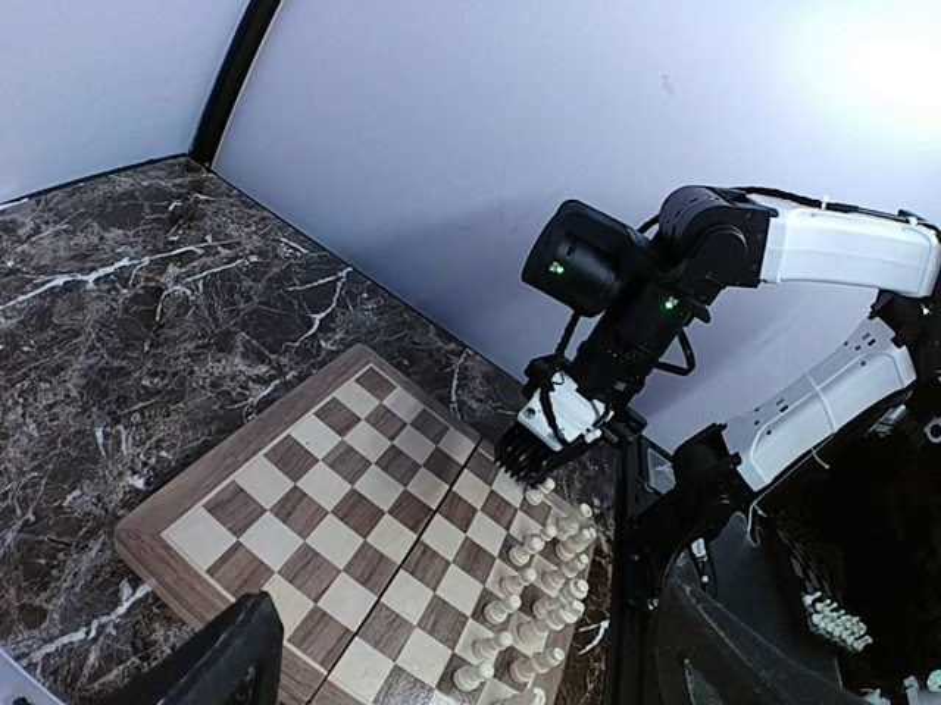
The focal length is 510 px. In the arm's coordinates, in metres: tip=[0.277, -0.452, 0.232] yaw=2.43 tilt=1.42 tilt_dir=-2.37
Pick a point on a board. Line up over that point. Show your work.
Board: at (321, 507)
Spot straight below the gripper: below the image
Gap right in the image ≈ 0.000 m
Gap up in the image ≈ 0.157 m
Image right, in the arm's axes = (cos(yaw), sin(yaw)) = (cos(2.43), sin(2.43)) = (-0.757, 0.653)
Image up, in the arm's axes = (-sin(yaw), cos(yaw)) = (-0.653, -0.757)
Move = gap right × image right + gap up × image up = 0.000 × (-0.757, 0.653) + 0.157 × (-0.653, -0.757) = (-0.103, -0.119) m
Target = tip + move = (0.277, -0.452) + (-0.103, -0.119) = (0.174, -0.571) m
Length of the move = √((-0.103)² + (-0.119)²) = 0.157 m
Lined up to begin with (within 0.02 m)? 0.157 ≥ 0.02, so no
